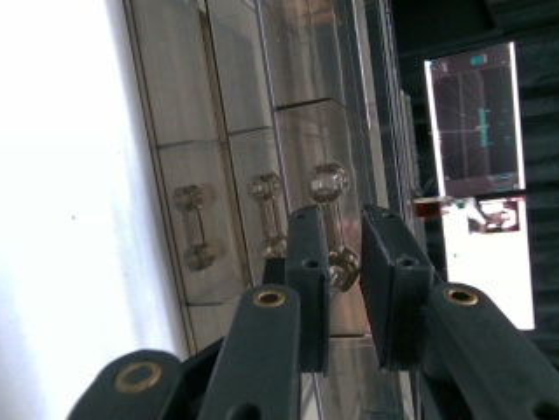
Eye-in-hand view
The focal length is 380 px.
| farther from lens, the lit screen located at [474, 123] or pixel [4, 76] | the lit screen located at [474, 123] |
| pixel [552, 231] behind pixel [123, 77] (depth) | 1554 mm |
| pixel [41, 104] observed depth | 124 mm |
